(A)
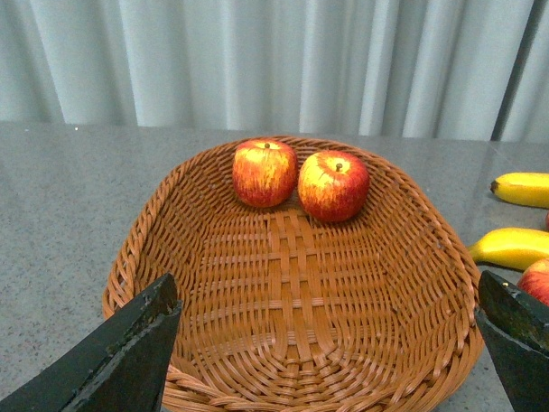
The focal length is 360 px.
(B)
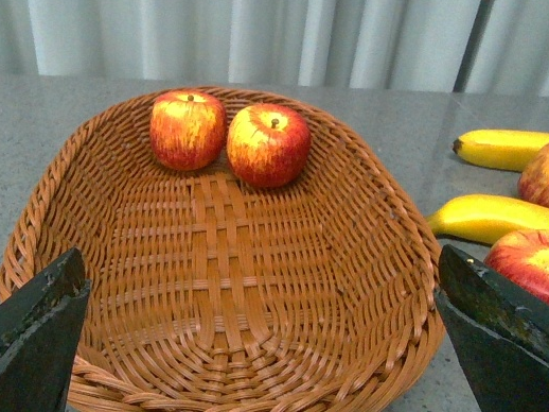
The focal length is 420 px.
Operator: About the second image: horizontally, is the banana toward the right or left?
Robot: right
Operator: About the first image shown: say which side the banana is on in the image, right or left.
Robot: right
